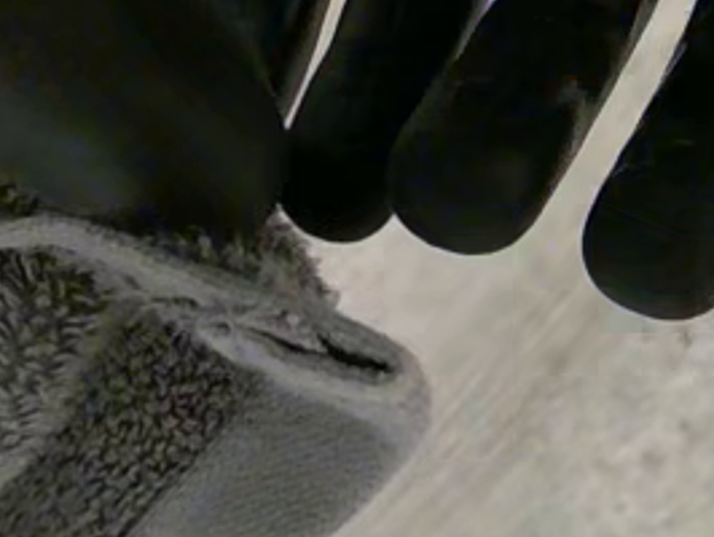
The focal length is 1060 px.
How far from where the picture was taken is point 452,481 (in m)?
0.699

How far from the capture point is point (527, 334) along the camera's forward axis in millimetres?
700

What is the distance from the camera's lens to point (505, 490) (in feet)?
2.234

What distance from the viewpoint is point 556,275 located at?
0.701 meters

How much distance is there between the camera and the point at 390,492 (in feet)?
2.368

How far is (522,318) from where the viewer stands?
70.5 centimetres

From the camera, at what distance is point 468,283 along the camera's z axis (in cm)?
72.9

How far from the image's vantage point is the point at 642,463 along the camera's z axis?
0.644 metres

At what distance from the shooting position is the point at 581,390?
0.674m
